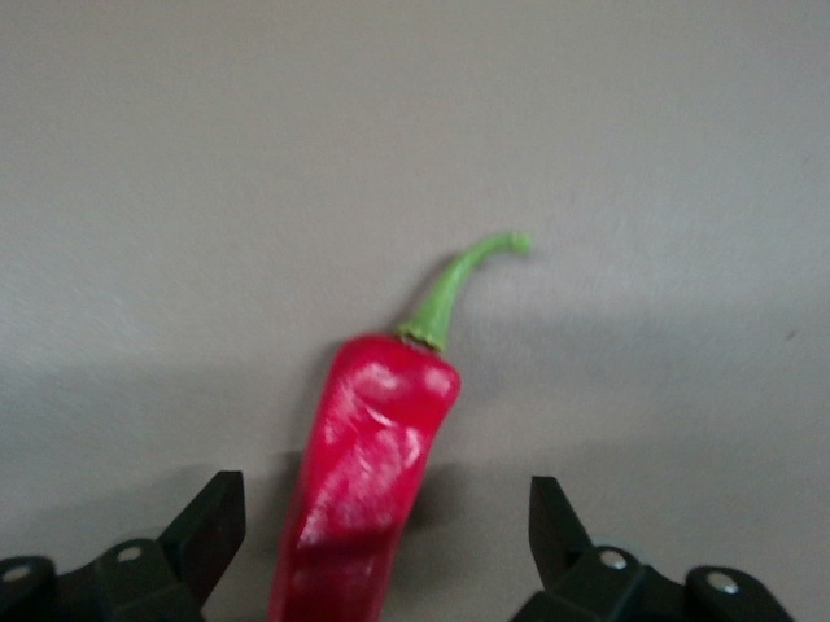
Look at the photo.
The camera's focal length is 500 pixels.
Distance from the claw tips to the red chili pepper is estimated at 1.6 in.
